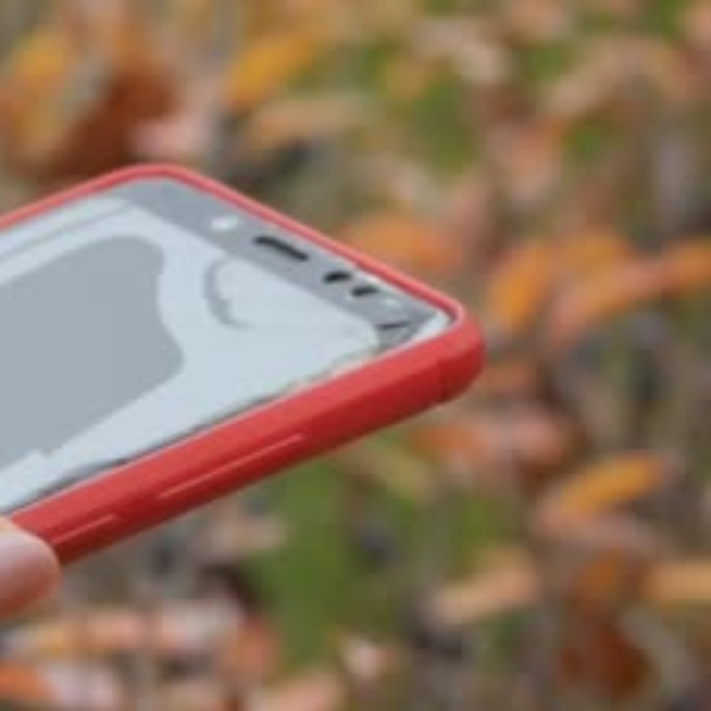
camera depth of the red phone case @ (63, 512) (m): 0.525
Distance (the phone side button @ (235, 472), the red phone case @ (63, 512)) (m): 0.022
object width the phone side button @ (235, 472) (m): 0.003
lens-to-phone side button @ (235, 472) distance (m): 0.532
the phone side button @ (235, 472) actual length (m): 0.019
